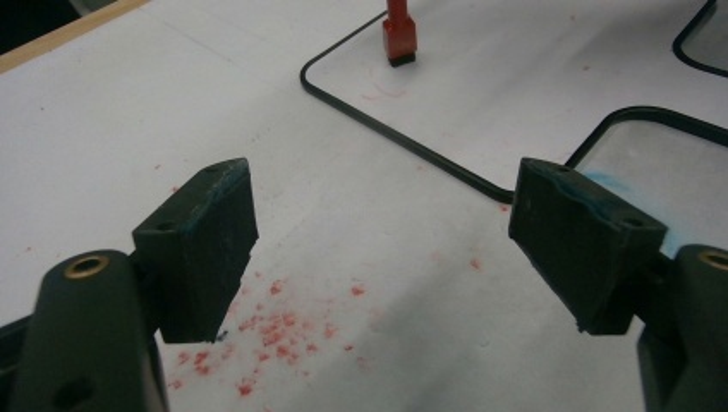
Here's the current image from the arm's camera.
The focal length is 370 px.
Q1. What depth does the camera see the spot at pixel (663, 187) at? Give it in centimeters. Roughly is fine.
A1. 15

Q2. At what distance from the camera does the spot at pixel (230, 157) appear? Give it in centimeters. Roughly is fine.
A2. 19

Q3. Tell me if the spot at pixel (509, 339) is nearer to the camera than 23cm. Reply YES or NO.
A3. YES

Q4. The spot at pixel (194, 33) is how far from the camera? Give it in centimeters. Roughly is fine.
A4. 28

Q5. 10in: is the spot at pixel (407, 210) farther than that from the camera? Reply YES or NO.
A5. NO

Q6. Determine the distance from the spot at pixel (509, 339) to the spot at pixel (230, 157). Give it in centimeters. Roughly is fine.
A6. 15

